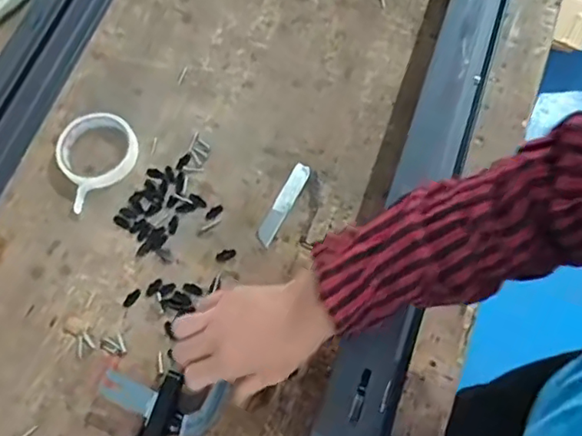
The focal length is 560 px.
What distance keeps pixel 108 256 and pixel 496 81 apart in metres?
0.500

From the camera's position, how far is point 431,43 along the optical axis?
2.364ft

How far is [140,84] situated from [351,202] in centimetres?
30.6

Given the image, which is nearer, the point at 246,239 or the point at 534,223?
the point at 534,223

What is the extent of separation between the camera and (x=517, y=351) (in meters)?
0.752

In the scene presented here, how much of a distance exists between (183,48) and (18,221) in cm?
29.3

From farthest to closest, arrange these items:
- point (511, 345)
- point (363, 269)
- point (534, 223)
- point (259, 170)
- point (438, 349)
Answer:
point (511, 345) → point (259, 170) → point (438, 349) → point (363, 269) → point (534, 223)

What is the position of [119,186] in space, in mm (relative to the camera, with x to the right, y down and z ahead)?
(-199, -37, 656)

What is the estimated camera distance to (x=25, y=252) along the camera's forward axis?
0.640 meters

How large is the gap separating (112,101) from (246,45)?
18.3 centimetres

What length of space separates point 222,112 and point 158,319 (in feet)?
0.864

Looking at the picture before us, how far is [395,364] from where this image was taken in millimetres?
557

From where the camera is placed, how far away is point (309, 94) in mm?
694

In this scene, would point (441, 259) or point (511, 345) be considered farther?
point (511, 345)

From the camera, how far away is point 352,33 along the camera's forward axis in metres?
0.728

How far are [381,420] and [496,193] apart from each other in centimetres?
25.9

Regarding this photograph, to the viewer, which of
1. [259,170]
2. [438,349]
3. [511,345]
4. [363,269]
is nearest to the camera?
[363,269]

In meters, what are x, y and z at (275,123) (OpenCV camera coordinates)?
(-0.019, -0.115, 0.686)

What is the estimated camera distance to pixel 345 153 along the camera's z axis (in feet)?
2.164

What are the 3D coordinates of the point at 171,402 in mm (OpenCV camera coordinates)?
(-117, 181, 553)

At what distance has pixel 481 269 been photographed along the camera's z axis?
1.377 ft

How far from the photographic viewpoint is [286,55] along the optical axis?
0.714 meters

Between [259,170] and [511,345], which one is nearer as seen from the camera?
[259,170]
